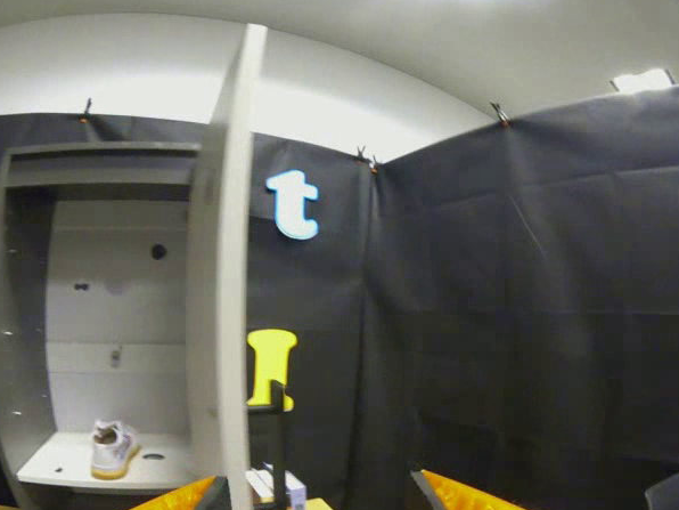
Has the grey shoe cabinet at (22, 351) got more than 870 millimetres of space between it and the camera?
Nope.
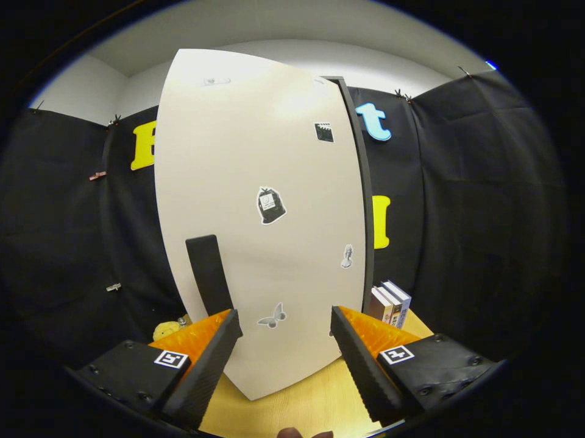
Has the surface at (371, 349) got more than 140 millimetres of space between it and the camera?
Nope.
